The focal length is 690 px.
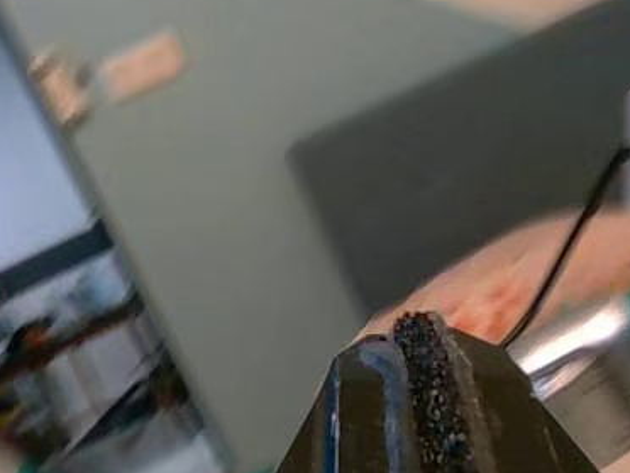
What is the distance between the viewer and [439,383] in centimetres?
7.6

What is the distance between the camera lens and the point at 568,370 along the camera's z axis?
25.9cm

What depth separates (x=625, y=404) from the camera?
0.254 meters

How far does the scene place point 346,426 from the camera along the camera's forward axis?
2.80 inches

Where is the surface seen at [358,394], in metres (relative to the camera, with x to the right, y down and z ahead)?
(0.005, 0.018, 0.076)

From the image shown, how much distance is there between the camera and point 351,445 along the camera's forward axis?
6.9 centimetres

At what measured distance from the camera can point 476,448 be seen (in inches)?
2.59

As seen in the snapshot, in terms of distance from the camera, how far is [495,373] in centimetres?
7.8

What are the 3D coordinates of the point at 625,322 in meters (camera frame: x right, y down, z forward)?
(0.117, 0.033, 0.255)

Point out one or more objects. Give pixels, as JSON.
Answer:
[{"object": "grey-green panel", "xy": [202, 150]}]

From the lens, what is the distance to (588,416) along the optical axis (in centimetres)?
25.7
